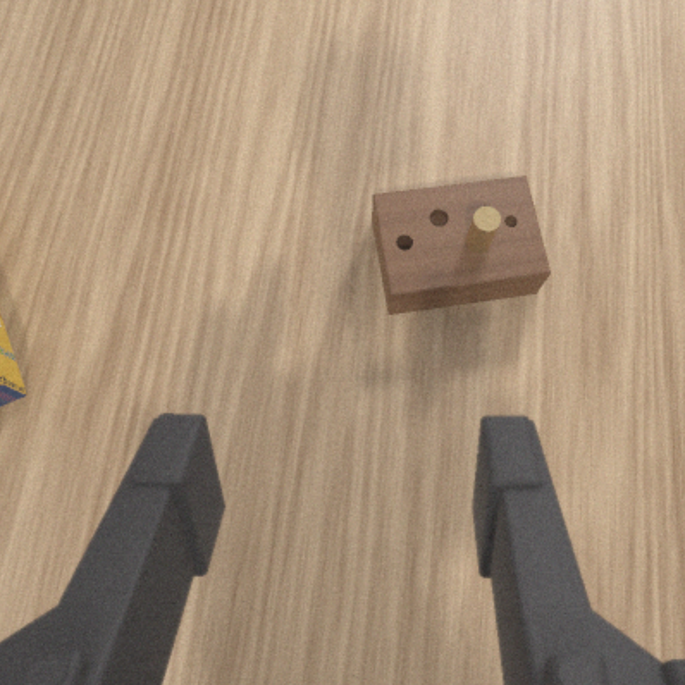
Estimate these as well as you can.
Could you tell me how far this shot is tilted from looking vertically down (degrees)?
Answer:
17°
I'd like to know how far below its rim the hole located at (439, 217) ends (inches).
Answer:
0.2 in
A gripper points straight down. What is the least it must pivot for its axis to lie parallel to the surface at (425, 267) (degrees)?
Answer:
90°
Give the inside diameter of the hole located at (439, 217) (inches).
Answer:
0.3 in
